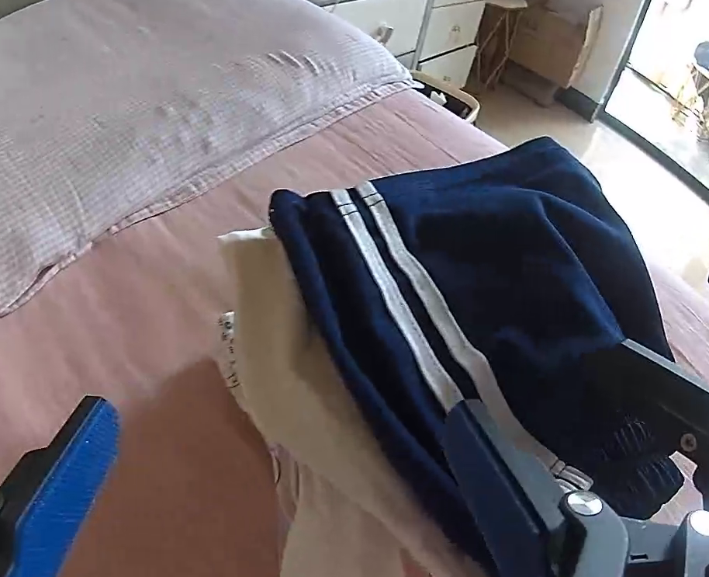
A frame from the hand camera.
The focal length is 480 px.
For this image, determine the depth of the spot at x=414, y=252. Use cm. Somewhere near 27 centimeters.
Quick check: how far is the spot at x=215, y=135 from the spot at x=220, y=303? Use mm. Approximately 178 millimeters.
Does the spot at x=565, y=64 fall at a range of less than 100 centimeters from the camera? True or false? False.
